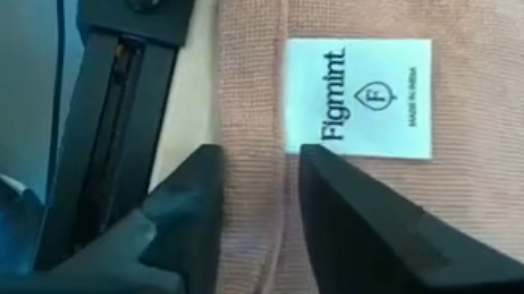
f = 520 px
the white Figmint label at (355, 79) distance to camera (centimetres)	12.0
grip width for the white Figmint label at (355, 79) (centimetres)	3.5
